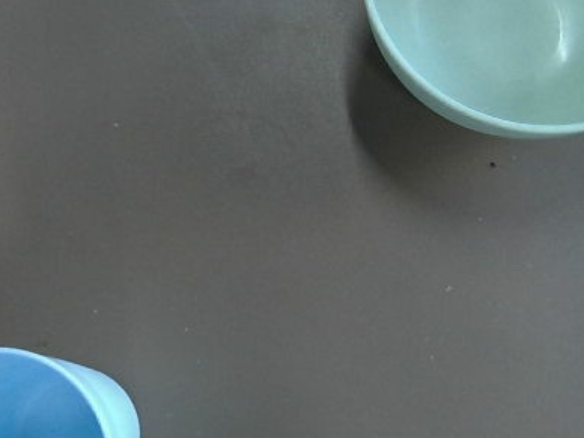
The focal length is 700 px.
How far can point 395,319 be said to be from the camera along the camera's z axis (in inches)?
11.85

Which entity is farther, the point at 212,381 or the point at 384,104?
the point at 384,104

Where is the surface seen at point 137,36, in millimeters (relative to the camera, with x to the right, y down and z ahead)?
(-72, -85, 323)

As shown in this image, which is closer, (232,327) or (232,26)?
(232,327)

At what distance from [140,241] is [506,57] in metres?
0.183

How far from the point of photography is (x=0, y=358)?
0.752ft

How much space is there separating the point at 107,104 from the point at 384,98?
127 millimetres

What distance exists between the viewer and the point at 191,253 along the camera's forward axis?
1.004 ft

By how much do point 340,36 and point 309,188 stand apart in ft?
0.240

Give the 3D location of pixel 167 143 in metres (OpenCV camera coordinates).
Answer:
(-0.057, -0.034, 0.315)

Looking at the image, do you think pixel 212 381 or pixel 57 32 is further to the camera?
pixel 57 32

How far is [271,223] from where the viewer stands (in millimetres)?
308

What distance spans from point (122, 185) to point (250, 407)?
11.3 cm

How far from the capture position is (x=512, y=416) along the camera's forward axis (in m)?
0.294

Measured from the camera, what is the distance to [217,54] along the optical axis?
322mm

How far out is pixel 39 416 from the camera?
294 mm

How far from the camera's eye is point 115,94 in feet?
1.045

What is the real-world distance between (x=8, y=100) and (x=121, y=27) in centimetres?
6.2

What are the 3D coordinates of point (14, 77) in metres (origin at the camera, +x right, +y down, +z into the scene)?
(-0.130, -0.066, 0.320)

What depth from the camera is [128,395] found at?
296 millimetres

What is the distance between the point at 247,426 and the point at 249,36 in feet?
0.574
